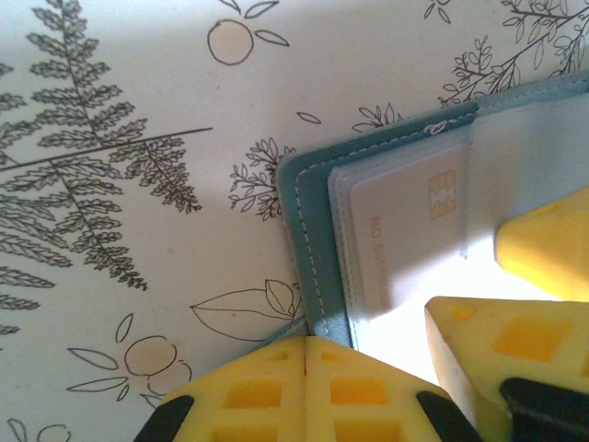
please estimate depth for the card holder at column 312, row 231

Roughly 8 centimeters

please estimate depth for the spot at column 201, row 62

Roughly 7 centimeters

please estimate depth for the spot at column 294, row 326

Roughly 9 centimeters

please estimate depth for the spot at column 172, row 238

Roughly 7 centimeters

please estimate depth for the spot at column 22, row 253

Roughly 6 centimeters

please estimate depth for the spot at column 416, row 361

Roughly 10 centimeters

